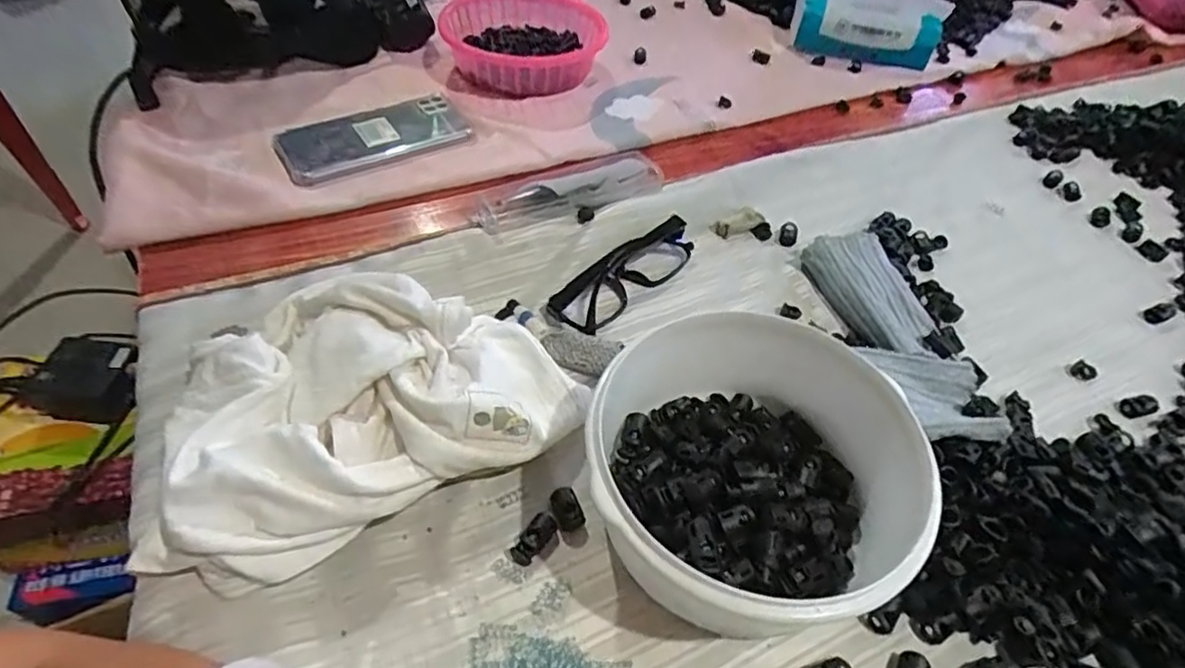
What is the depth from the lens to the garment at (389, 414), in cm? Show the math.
Edge pixels: (129, 566), (550, 355)
Actual size across the line of sight ≈ 27.0 cm
Size in pixels = √((550 - 129)² + (566 - 355)²) = 471 px
Focal length ≈ 620 px
Depth = focal length × actual size / size in pixels = 620 × 27.0 / 471 = 35.5 cm
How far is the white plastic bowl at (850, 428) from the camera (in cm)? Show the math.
Edge pixels: (590, 477), (941, 480)
Actual size across the line of sight ≈ 18.1 cm
Size in pixels = √((941 - 590)² + (480 - 477)²) = 351 px
Depth = focal length × actual size / size in pixels = 620 × 18.1 / 351 = 32.0 cm
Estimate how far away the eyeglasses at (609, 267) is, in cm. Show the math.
Edge pixels: (553, 320), (686, 222)
Actual size across the line of sight ≈ 12.0 cm
Size in pixels = √((686 - 553)² + (320 - 222)²) = 165 px
Depth = focal length × actual size / size in pixels = 620 × 12.0 / 165 = 45.1 cm
